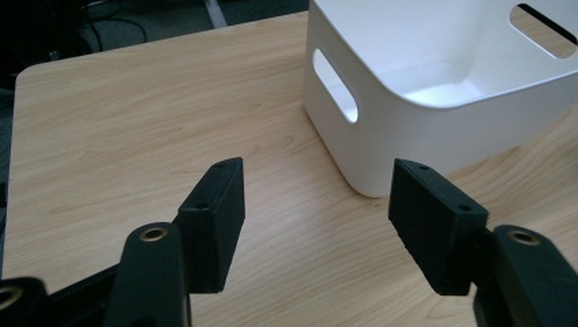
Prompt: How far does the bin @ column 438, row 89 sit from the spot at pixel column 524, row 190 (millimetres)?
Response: 162 mm

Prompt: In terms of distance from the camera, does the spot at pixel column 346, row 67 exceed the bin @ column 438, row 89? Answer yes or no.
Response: no

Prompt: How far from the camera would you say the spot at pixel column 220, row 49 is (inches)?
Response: 16.9 in

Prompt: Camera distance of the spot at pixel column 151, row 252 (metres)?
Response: 0.061 m

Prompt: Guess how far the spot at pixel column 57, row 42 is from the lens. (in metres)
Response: 1.317 m

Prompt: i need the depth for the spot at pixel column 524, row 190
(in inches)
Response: 12.8 in

